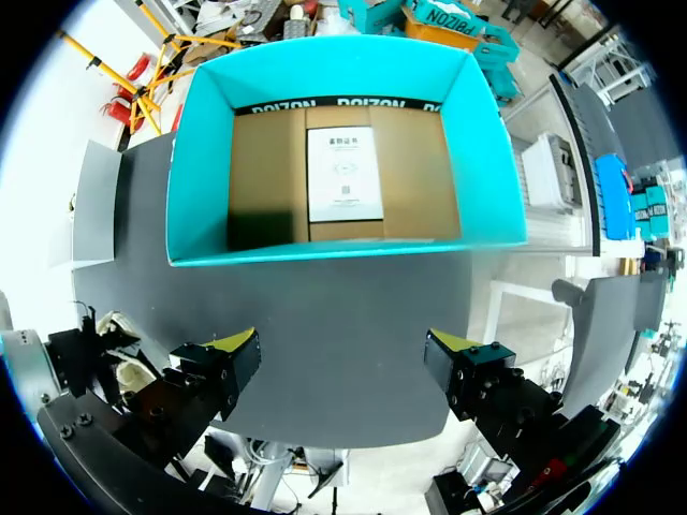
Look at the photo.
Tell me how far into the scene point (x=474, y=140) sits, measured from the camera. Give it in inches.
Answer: 10.2 in
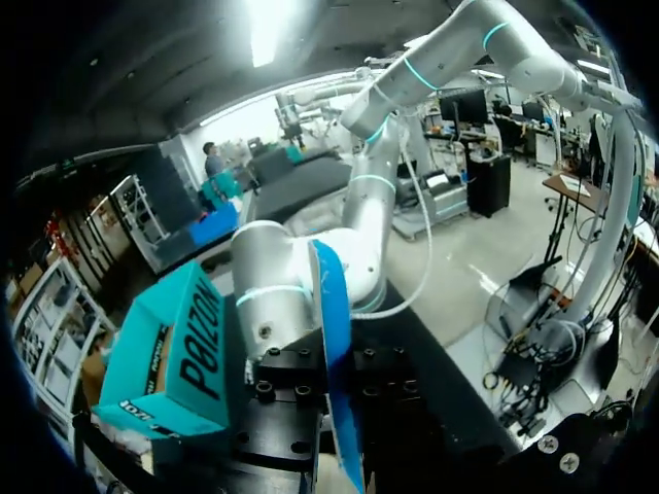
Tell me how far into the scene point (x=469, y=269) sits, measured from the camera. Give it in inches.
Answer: 51.7 in
